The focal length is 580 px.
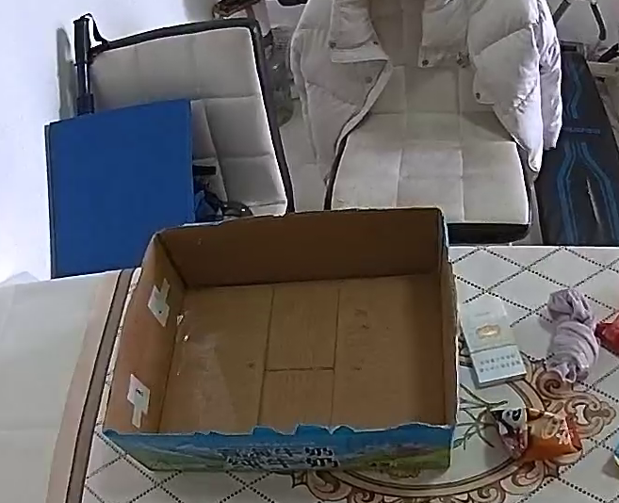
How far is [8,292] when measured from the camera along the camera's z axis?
2.762ft

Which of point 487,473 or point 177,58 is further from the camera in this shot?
point 177,58

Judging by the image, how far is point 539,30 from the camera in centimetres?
116.1

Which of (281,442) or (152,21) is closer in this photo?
(281,442)

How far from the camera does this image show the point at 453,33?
123.9cm

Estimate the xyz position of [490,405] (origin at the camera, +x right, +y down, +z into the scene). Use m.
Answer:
(0.192, 0.162, 0.574)

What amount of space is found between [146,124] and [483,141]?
0.759 meters

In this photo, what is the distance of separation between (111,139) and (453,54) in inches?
30.54

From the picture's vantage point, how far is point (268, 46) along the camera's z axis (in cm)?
204.1

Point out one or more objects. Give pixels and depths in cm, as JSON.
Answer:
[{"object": "open cardboard box", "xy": [303, 344], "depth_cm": 66.0}, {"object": "orange snack pack", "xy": [544, 435], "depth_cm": 49.9}, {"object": "white jacket", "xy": [434, 52], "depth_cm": 128.2}, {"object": "white card box", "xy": [492, 348], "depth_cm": 61.0}, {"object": "blue board", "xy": [120, 193], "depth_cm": 111.1}]

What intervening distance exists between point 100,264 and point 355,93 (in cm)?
70.3

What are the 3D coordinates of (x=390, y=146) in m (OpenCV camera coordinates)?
(0.185, -0.253, 1.352)

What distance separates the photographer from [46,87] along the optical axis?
1.082 m

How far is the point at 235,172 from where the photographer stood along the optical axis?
125.4 centimetres

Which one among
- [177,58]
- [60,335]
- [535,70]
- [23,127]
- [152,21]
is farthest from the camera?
[152,21]

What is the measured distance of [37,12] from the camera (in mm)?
1024

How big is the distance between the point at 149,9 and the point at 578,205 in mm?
1345

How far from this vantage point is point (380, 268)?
0.691 m
